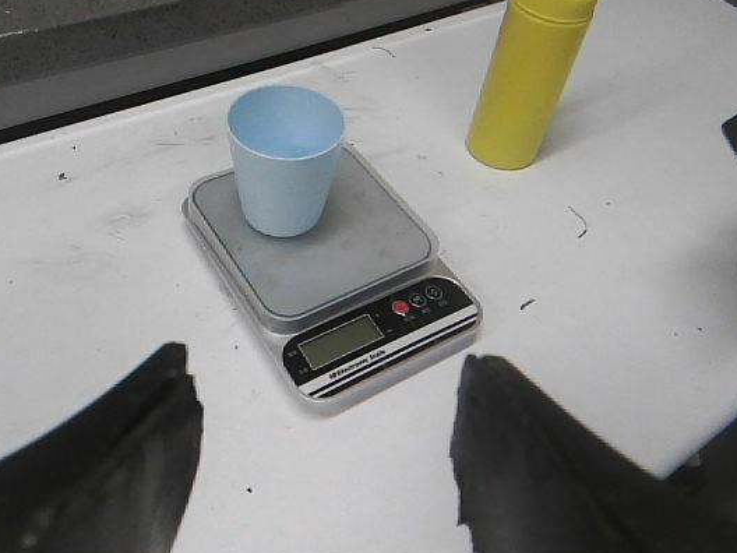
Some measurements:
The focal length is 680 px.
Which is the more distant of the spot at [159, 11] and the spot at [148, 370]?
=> the spot at [159, 11]
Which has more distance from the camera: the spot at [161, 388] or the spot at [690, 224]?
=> the spot at [690, 224]
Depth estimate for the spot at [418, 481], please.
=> 41.1 cm
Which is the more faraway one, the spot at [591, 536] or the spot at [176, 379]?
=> the spot at [176, 379]
